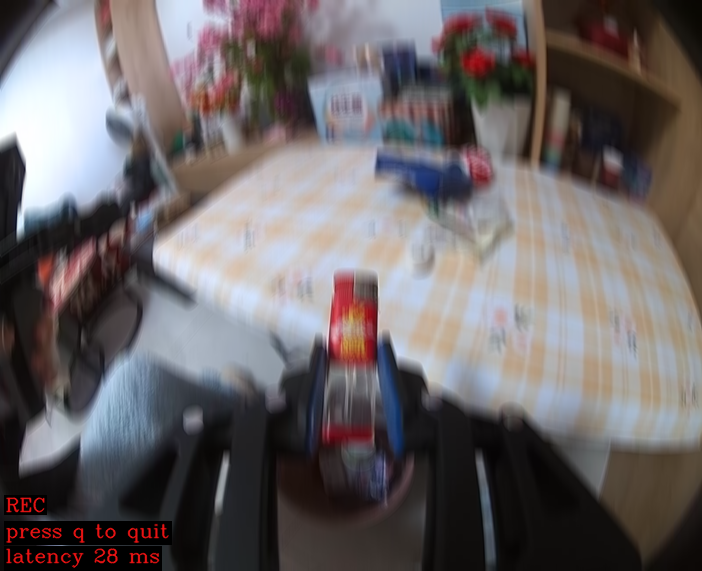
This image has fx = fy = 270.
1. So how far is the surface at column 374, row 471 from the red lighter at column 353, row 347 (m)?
0.601 m.
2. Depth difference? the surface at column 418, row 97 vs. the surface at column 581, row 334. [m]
0.439 m.
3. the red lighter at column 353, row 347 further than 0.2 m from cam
No.
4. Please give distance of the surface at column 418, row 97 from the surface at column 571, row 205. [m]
0.547 m.
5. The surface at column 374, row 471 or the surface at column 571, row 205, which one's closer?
The surface at column 571, row 205.
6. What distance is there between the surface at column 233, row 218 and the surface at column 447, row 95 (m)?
0.686 m.
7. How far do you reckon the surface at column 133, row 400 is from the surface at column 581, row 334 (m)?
0.589 m.
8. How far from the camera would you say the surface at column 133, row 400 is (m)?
0.257 m.
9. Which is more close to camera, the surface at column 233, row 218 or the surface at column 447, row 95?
The surface at column 233, row 218.
